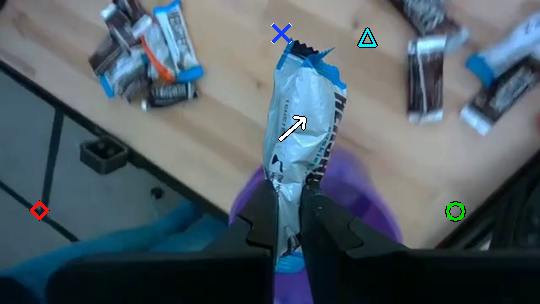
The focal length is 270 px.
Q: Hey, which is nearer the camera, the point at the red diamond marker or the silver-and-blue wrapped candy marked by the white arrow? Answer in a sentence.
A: Between the point at the red diamond marker and the silver-and-blue wrapped candy marked by the white arrow, the lens is nearest to the silver-and-blue wrapped candy marked by the white arrow.
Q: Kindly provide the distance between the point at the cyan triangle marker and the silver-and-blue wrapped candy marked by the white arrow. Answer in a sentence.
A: The actual distance between the point at the cyan triangle marker and the silver-and-blue wrapped candy marked by the white arrow is close to 215 millimetres.
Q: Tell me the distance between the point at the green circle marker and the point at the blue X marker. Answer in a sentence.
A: Between the point at the green circle marker and the point at the blue X marker, the distance is 266 millimetres.
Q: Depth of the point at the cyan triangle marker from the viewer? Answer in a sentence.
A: The z-distance from the camera to the point at the cyan triangle marker is 268 millimetres.
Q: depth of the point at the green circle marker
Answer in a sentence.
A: The camera sees the point at the green circle marker at a depth of 291 millimetres.
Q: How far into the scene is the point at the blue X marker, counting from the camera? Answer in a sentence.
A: The photo places the point at the blue X marker at a depth of 293 millimetres.
